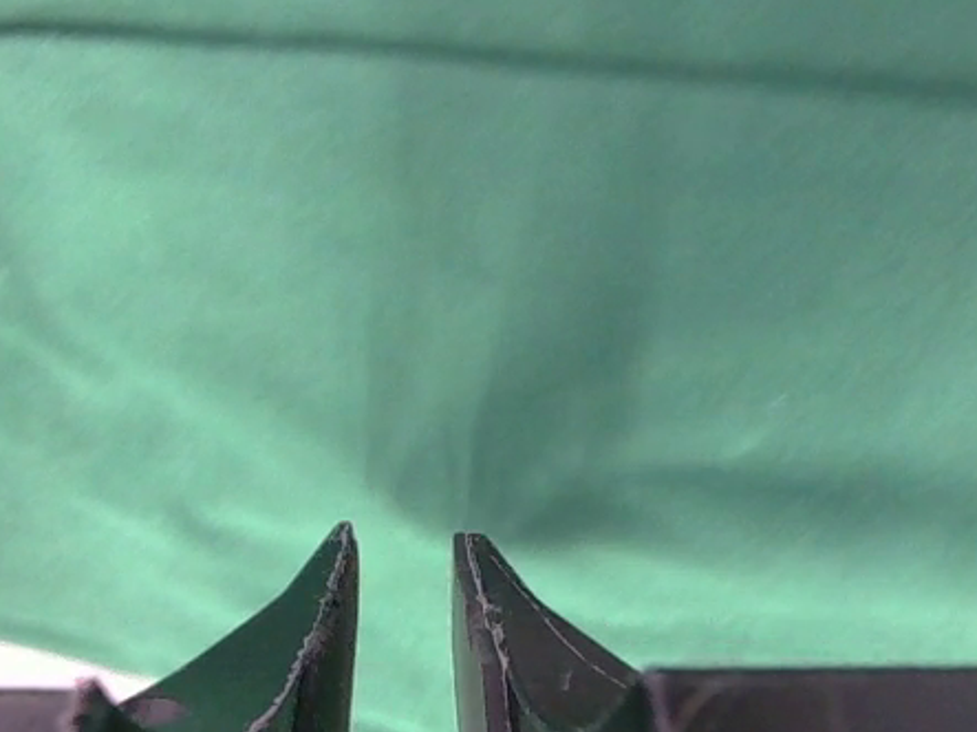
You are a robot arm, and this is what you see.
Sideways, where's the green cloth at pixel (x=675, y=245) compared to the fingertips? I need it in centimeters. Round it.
4 centimeters right
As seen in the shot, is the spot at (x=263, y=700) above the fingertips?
no
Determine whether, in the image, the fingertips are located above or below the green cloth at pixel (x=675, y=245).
below
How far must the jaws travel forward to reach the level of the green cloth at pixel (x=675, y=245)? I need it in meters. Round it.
0.02 meters
